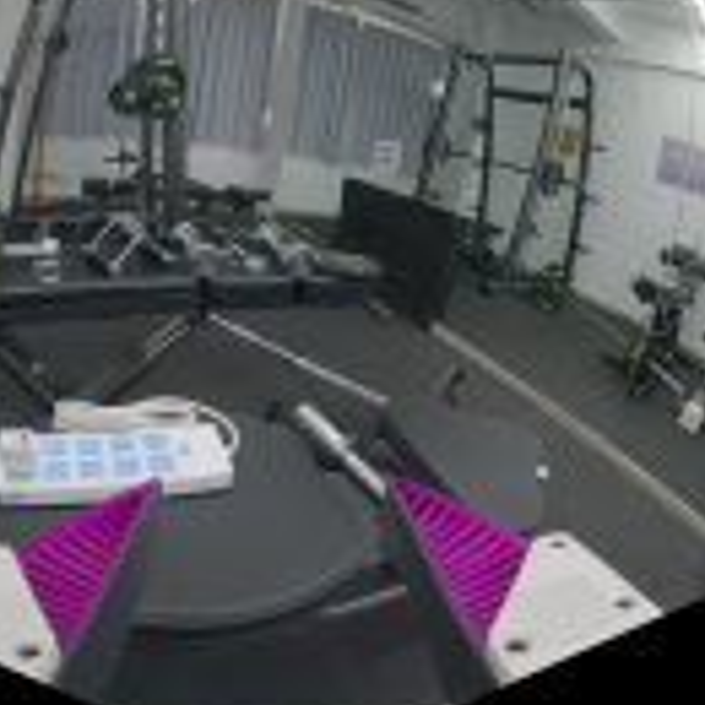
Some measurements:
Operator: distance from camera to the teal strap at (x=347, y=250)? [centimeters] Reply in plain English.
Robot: I can't see the teal strap here.
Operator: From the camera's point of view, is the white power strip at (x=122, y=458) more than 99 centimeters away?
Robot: no
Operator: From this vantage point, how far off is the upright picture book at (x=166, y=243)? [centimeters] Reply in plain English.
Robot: No upright picture book in view, so I can't say.
